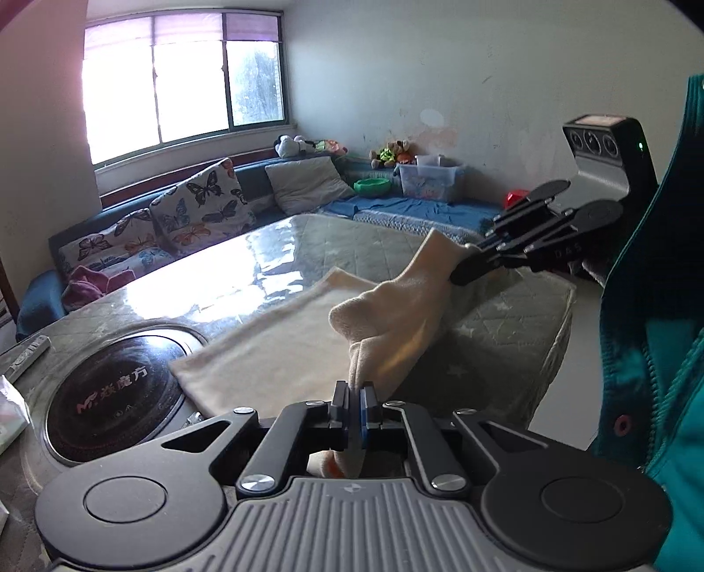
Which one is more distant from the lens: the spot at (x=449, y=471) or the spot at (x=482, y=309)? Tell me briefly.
Probably the spot at (x=482, y=309).

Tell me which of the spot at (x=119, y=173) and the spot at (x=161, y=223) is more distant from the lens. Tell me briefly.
The more distant is the spot at (x=119, y=173).

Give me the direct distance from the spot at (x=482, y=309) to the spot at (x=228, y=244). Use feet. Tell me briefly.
Around 1.9 ft.

